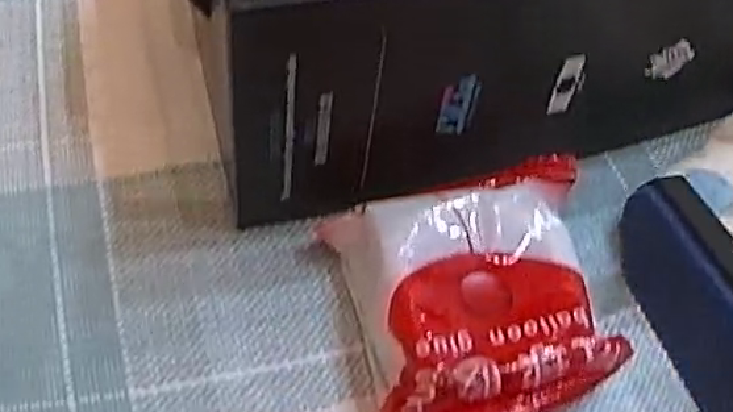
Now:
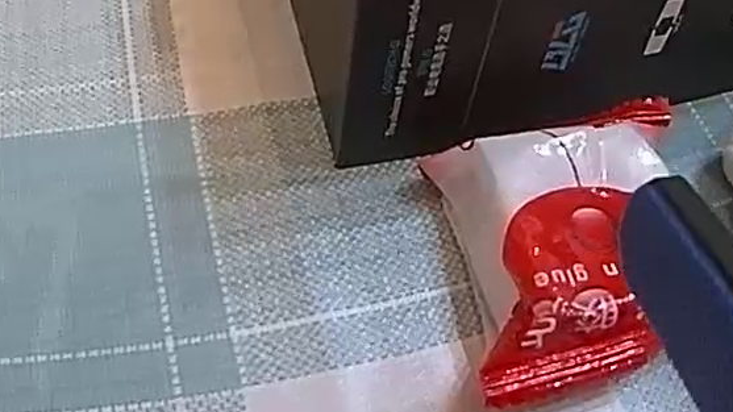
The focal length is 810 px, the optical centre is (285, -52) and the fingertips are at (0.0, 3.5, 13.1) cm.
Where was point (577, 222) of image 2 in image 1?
[466, 288]
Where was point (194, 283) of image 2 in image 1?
[95, 344]
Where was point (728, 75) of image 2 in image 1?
[646, 125]
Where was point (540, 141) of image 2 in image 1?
[431, 206]
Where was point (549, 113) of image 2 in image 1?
[449, 174]
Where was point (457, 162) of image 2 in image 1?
[350, 227]
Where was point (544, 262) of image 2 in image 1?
[428, 330]
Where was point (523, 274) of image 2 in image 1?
[407, 341]
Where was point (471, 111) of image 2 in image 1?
[367, 174]
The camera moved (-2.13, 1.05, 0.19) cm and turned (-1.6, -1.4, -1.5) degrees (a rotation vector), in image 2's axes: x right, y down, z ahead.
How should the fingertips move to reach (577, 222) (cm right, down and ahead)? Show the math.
Same point in image 1: (466, 288)
Lens distortion: too large to triangulate
Estimated depth ≈ 15.4 cm
Right of the camera ≈ 6.1 cm
Down from the camera ≈ 5.7 cm
Offset = (right, down, depth) − fingertips = (6.1, 5.7, 15.4) − (0.0, 3.5, 13.1) = (6.1, 2.2, 2.3) cm
Is that point where the fingertips would close? no
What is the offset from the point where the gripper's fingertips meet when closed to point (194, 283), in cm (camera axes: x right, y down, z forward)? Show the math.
Same point in image 1: (95, 344)
Lens distortion: too large to triangulate
Estimated depth ≈ 16.6 cm
Right of the camera ≈ -2.0 cm
Down from the camera ≈ 7.3 cm
Offset = (right, down, depth) − fingertips = (-2.0, 7.3, 16.6) − (0.0, 3.5, 13.1) = (-2.0, 3.8, 3.5) cm
Is that point where the fingertips would close? no
